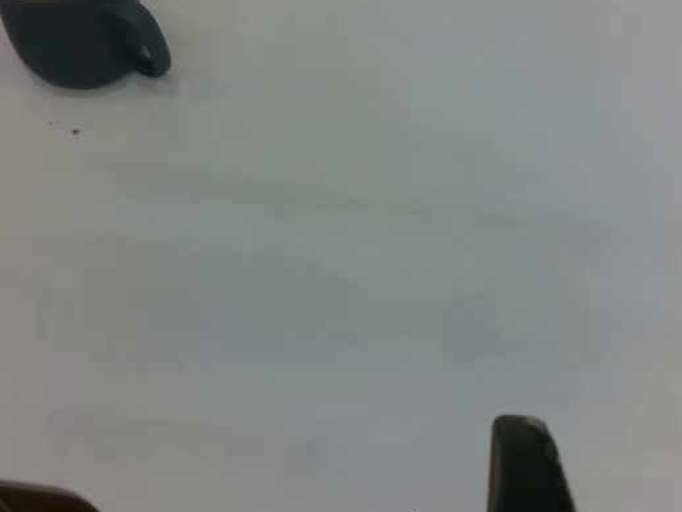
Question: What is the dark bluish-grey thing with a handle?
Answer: It is a mug.

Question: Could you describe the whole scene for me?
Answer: A mostly bare, pale surface fills the view, with a dark mug partly cut off at the upper left and a few tiny dark specks below it. A dark, blurry gripper finger pokes in at the lower right. Something dark brown with a rounded edge just shows in the bottom left corner.

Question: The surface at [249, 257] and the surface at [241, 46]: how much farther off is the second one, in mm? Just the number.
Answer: 88

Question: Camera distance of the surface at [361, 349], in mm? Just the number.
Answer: 491

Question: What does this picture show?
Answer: It shows a pale, nearly empty tabletop with part of a dark mug at the upper left and a dark gripper finger at the bottom edge.

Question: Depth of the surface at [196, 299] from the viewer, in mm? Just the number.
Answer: 509

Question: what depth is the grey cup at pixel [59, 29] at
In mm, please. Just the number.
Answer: 533

